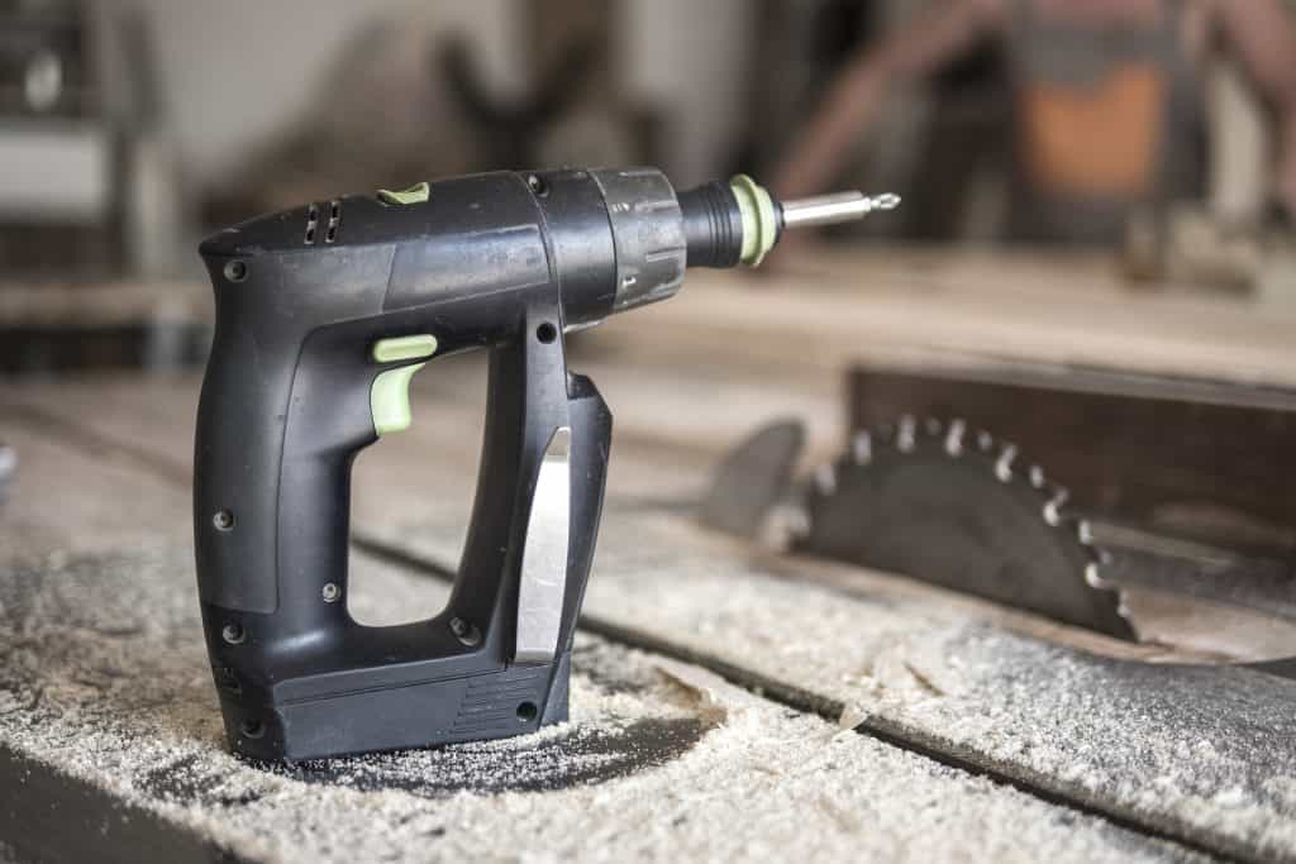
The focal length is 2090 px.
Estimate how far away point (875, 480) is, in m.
0.74
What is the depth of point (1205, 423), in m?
0.76
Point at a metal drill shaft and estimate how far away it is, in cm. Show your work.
Position in the image: (834, 209)
Edge pixels: (784, 215), (899, 200)
Apparent span = √((899 − 784)² + (215 − 200)²) = 116 px
Physical span ≈ 3.3 cm
Depth = focal length × physical span / apparent span = 2090 × 3.3 / 116 = 59.5 cm
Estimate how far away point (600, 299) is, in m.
0.56
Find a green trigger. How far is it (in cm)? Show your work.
Position in the image: (396, 381)
Edge pixels: (380, 437), (410, 335)
Apparent span = √((410 − 380)² + (437 − 335)²) = 106 px
Physical span ≈ 2.8 cm
Depth = focal length × physical span / apparent span = 2090 × 2.8 / 106 = 55.2 cm
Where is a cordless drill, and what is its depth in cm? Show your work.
Position in the image: (348, 391)
Edge pixels: (239, 749), (582, 173)
Apparent span = √((582 − 239)² + (749 − 173)²) = 670 px
Physical span ≈ 17.5 cm
Depth = focal length × physical span / apparent span = 2090 × 17.5 / 670 = 54.6 cm
